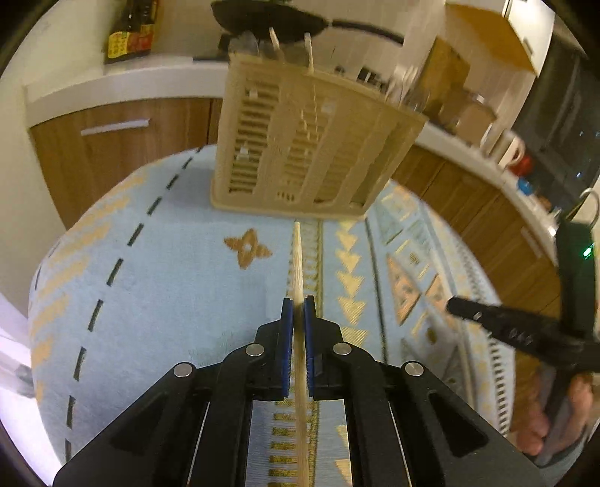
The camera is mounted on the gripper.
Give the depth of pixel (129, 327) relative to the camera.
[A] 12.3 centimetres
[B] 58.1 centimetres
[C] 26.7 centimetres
[A]
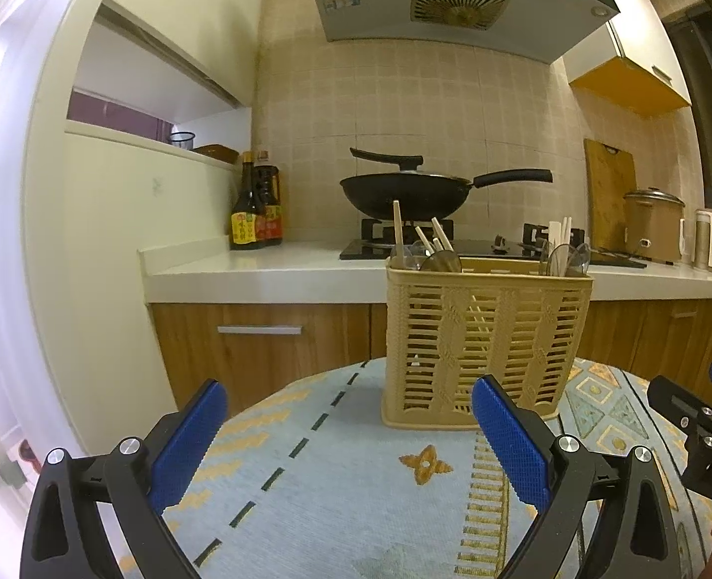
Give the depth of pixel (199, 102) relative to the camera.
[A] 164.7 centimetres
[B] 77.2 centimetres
[B]
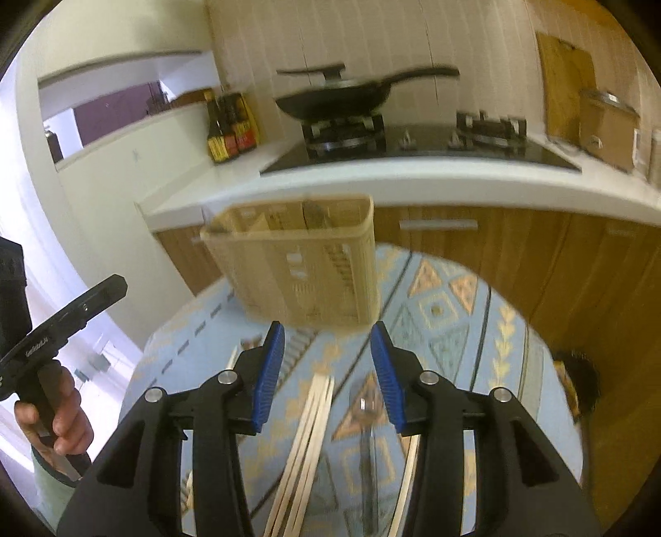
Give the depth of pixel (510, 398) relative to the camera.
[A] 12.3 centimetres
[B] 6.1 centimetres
[B]
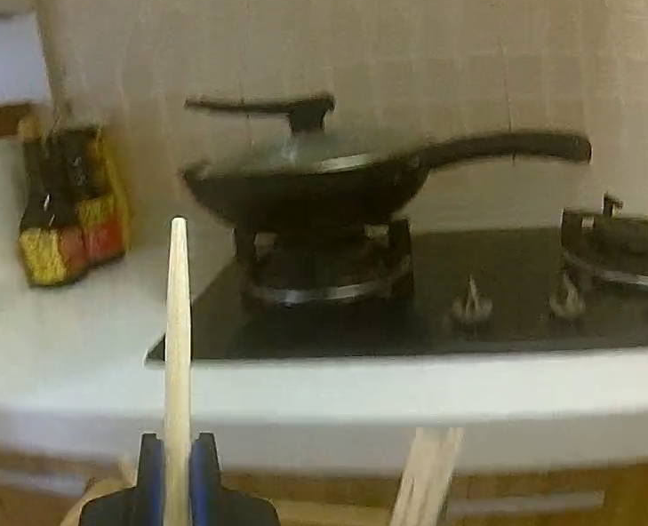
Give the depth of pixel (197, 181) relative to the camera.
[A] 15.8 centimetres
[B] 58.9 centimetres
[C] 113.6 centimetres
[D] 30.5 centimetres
[B]
